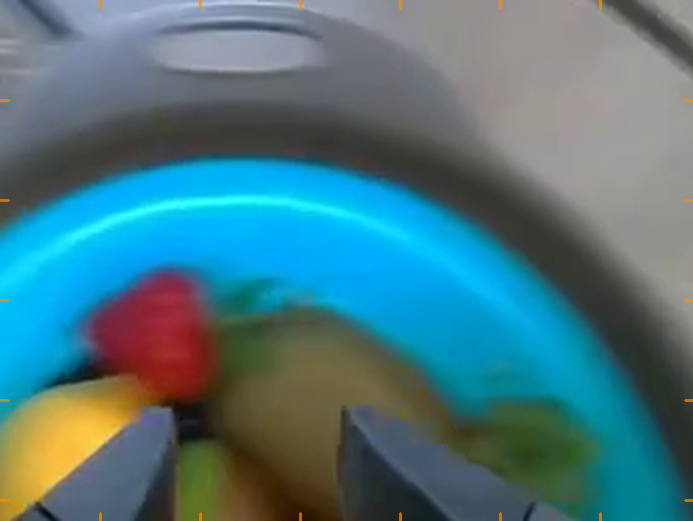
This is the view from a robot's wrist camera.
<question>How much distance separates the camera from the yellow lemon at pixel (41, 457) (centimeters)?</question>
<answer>16.2 cm</answer>
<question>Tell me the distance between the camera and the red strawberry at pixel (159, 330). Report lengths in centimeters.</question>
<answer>16.9 cm</answer>
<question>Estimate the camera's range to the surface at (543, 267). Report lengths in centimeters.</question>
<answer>17.9 cm</answer>
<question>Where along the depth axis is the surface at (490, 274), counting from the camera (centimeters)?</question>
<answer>18.4 cm</answer>
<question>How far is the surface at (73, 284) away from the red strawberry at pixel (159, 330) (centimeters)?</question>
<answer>2.3 cm</answer>
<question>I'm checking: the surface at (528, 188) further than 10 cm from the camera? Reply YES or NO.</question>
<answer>YES</answer>
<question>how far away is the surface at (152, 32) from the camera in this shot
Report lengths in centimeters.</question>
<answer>16.2 cm</answer>
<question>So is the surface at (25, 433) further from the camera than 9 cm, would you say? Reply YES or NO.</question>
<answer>YES</answer>
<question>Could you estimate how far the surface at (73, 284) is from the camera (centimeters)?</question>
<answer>16.9 cm</answer>
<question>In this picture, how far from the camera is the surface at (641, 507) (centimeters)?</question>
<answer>17.0 cm</answer>
